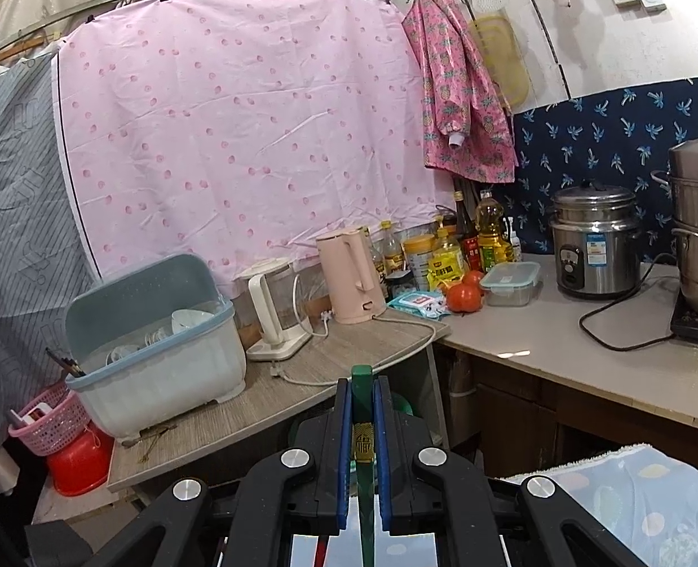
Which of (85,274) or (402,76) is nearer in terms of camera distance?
(85,274)

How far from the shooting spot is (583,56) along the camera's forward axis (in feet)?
2.478

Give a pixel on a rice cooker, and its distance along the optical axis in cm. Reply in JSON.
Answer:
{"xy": [595, 241], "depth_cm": 65.6}

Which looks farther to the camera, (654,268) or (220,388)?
(654,268)

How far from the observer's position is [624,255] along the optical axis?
0.637m

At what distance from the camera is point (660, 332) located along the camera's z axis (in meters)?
0.492

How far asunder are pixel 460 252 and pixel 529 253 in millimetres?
376

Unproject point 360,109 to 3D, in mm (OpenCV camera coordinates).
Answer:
(33, -582, 1067)

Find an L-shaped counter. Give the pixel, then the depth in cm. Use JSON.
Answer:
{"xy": [615, 370], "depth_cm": 46.1}

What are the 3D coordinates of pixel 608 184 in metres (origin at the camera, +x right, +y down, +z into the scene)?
(0.766, -0.310, 0.801)

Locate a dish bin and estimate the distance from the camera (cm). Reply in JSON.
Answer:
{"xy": [158, 347], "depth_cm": 58.3}

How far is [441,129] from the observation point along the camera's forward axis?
101.9 cm

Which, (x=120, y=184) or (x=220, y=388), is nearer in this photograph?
(x=220, y=388)

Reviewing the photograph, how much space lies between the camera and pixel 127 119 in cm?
71.2

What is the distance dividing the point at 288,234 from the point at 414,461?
952 mm

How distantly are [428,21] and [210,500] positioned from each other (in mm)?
1388

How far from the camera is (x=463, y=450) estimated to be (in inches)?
39.43

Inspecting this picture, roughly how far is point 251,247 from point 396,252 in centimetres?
46.7

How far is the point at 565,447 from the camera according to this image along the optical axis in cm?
67.5

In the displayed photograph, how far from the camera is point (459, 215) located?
3.650 feet

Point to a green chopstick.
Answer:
[366, 534]
